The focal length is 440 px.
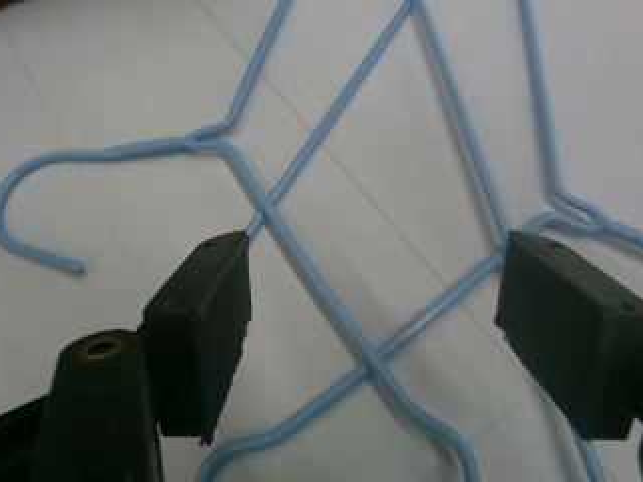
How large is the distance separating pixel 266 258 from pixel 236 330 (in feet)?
0.268

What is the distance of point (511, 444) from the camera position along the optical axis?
0.137 meters

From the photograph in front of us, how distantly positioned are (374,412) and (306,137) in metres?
0.115

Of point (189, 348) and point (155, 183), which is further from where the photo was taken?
point (155, 183)

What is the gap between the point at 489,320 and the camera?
0.154 metres

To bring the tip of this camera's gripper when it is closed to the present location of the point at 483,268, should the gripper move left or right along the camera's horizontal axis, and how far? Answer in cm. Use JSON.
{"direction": "right", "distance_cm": 4.7}

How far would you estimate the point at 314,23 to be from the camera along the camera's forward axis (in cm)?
22.0

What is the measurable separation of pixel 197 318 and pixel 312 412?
8.9 cm

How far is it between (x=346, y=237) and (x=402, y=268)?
0.025 metres

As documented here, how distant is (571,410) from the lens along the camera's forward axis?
7.5cm

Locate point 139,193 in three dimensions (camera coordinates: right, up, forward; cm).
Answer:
(-7.5, 2.0, 18.4)

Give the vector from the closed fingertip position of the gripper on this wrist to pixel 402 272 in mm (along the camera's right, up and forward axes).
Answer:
(18, -5, 51)

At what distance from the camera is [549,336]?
0.081 metres

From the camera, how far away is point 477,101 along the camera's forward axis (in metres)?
0.195

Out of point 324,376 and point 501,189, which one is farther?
point 501,189

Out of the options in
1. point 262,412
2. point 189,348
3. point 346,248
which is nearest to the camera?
point 189,348

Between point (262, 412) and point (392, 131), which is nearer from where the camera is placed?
point (262, 412)

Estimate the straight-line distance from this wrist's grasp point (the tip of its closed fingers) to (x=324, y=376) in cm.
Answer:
5.6

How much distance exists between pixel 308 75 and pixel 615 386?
180 mm

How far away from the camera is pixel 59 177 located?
189 mm

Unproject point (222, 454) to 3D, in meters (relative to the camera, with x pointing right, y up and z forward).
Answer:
(-0.031, -0.068, 0.140)

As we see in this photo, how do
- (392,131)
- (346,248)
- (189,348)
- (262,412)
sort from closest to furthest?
1. (189,348)
2. (262,412)
3. (346,248)
4. (392,131)

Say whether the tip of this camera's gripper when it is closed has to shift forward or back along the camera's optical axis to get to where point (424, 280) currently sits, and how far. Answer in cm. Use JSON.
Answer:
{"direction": "forward", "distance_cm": 4.9}

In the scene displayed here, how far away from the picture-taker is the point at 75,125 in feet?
0.658

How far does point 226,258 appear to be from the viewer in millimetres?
86

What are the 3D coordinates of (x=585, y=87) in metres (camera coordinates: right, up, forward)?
(0.121, 0.071, 0.195)
